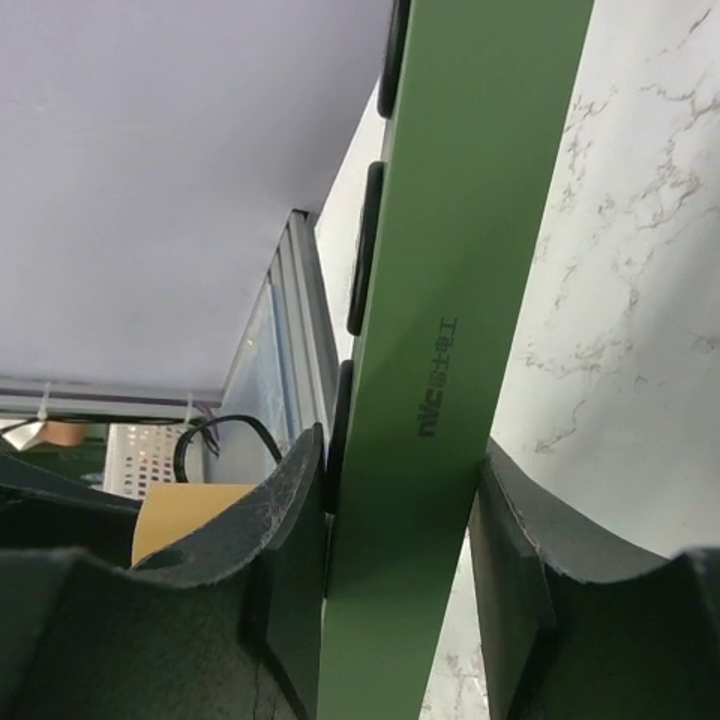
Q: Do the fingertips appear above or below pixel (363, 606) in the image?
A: above
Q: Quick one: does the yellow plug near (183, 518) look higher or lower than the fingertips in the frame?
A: lower
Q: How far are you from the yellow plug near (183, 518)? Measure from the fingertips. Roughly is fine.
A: 6cm
